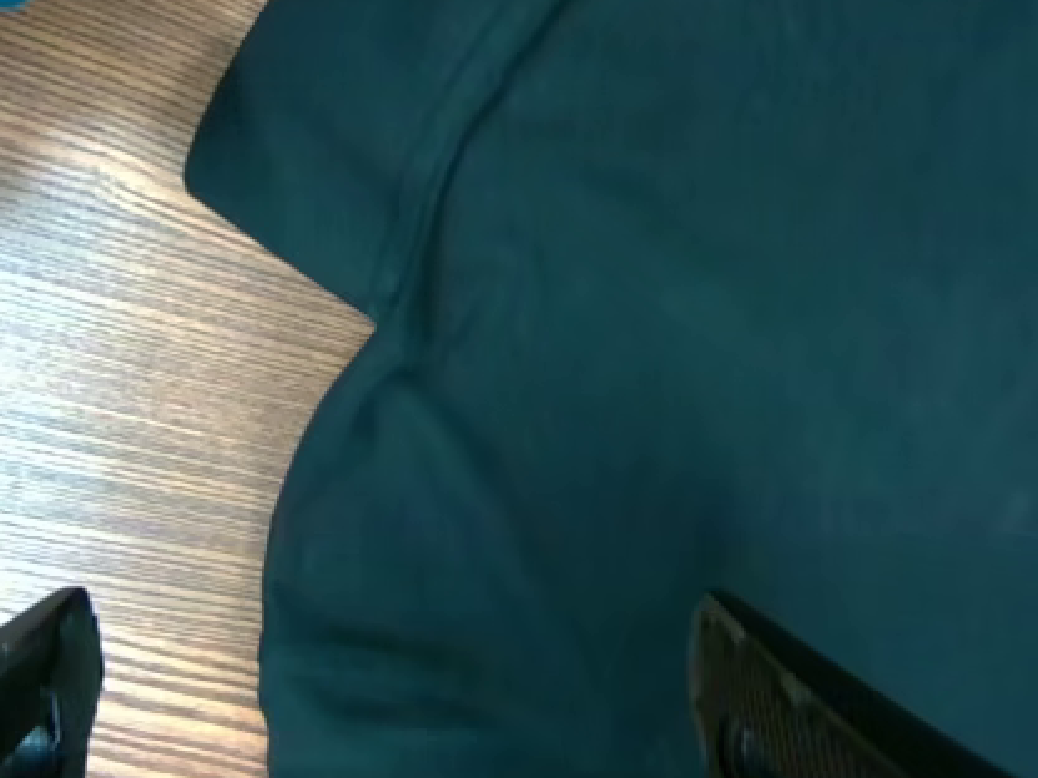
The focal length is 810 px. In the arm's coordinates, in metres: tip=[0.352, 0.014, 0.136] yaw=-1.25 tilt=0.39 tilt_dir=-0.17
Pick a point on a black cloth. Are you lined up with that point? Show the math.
Black cloth: at (724, 158)
Going straight down, the gripper lands at: (302, 399)
Gap right in the picture ≈ 0.133 m
Gap up in the picture ≈ 0.075 m
Picture right, in the arm's axes = (cos(yaw), sin(yaw)) = (cos(-1.25), sin(-1.25)) = (0.315, -0.949)
Picture up, in the arm's axes = (-sin(yaw), cos(yaw)) = (0.949, 0.315)
Move = gap right · picture right + gap up · picture up = 0.133 · (0.315, -0.949) + 0.075 · (0.949, 0.315) = (0.113, -0.103) m
Goal = tip + move = (0.352, 0.014) + (0.113, -0.103) = (0.465, -0.089) m
Length of the move = √(0.113² + (-0.103)²) = 0.153 m
Lined up (within 0.02 m)? 0.153 ≥ 0.02, so no
